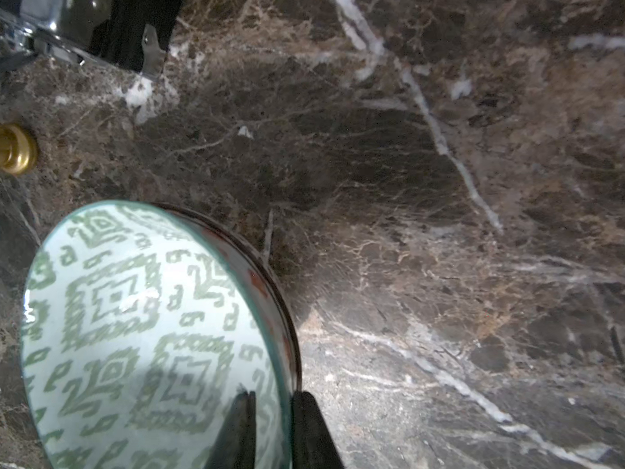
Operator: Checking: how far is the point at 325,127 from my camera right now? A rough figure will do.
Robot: 15 centimeters
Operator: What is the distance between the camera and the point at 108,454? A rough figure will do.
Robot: 12 centimeters
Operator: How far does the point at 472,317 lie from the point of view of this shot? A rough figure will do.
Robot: 16 centimeters
